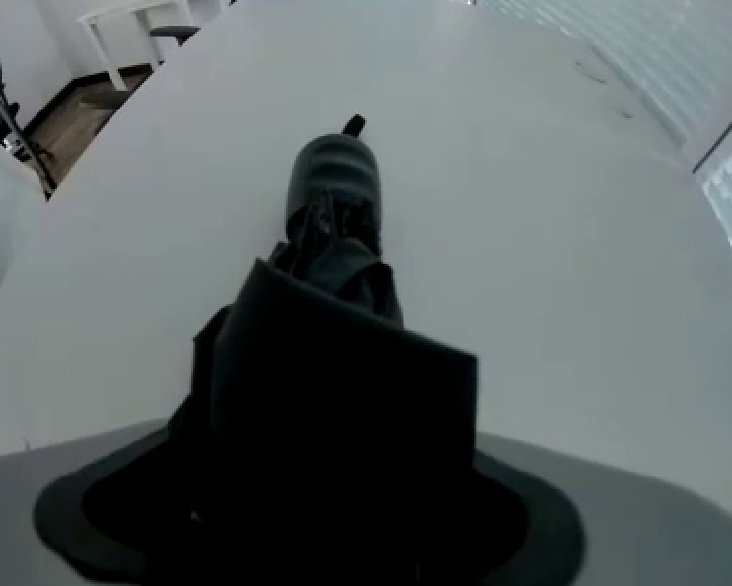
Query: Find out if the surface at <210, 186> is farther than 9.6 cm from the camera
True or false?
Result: True
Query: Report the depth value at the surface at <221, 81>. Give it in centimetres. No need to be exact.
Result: Roughly 20 cm
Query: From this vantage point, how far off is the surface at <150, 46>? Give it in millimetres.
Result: Roughly 1150 mm
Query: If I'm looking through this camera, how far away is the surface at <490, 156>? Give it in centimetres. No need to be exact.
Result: Roughly 18 cm
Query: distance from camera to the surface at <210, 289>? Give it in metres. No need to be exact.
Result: Roughly 0.13 m
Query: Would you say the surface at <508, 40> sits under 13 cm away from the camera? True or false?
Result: False
